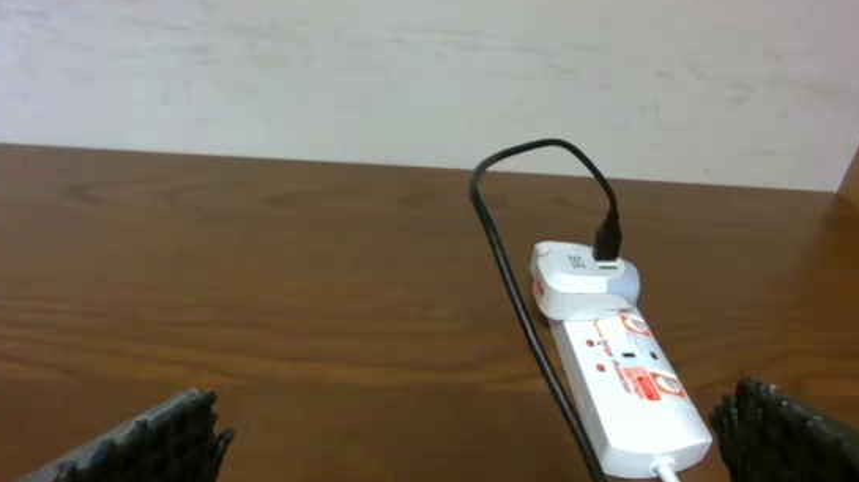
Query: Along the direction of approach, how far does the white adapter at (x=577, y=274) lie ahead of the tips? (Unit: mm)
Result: about 238mm
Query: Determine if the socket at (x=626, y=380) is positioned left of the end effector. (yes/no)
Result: no
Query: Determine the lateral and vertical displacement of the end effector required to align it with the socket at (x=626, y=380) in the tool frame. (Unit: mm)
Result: right 100mm; down 126mm
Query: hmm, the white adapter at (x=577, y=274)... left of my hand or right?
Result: right
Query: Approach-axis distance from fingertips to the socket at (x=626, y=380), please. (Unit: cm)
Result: about 17cm
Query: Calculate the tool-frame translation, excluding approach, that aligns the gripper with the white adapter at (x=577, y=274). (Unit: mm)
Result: right 81mm; down 90mm
